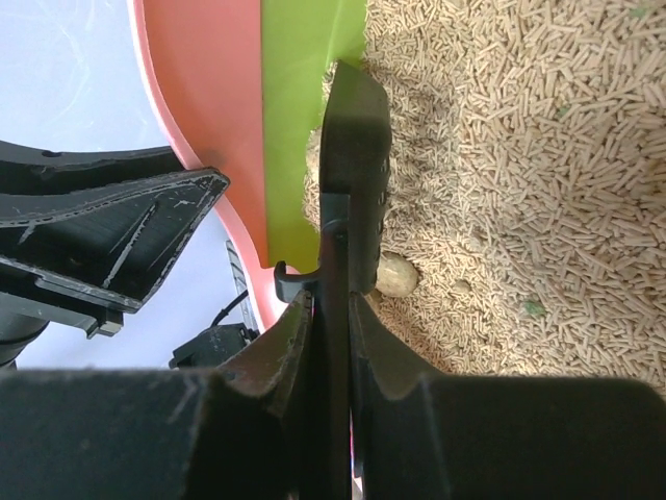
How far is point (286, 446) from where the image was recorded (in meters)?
0.063

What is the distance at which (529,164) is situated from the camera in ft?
0.477

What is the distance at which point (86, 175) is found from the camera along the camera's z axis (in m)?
0.202

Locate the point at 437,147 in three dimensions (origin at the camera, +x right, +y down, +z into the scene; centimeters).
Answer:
(5.1, -5.2, 19.9)

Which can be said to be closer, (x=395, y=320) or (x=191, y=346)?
(x=395, y=320)

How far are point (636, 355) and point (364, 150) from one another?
0.119 meters

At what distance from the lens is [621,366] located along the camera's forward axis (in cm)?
14.2

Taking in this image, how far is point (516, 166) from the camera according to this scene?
5.90 inches

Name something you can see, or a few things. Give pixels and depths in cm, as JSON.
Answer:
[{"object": "scoop", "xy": [354, 156], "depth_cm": 15.5}]

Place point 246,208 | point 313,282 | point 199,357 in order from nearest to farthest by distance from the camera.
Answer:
1. point 313,282
2. point 246,208
3. point 199,357

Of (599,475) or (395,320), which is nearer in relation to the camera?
(599,475)

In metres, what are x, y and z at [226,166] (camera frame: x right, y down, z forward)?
(-0.059, -0.048, 0.222)

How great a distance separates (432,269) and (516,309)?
69 millimetres

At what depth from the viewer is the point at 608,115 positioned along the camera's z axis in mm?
121

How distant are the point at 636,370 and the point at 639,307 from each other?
0.025 metres

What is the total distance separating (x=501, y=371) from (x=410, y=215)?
95mm

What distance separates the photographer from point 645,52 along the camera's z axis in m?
0.115

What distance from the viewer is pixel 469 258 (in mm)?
204
